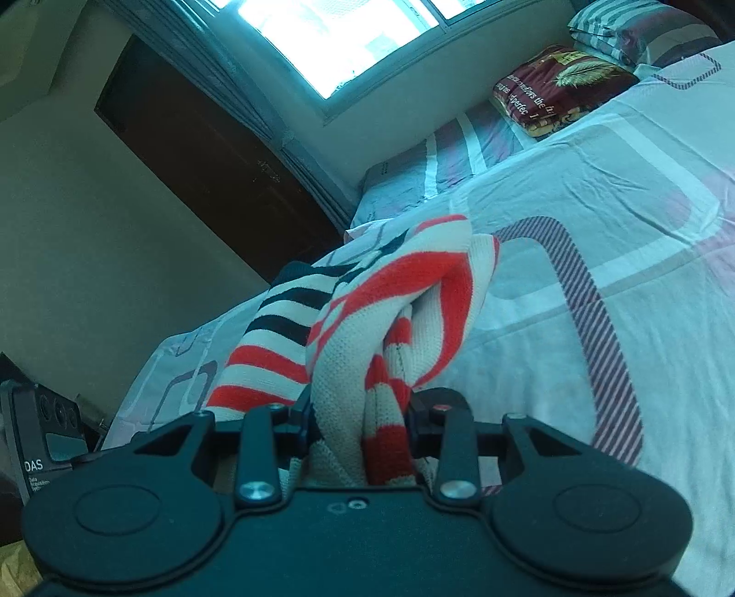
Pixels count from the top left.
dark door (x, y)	[206, 152]
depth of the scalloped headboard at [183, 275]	no scalloped headboard in this image
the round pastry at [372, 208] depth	not found
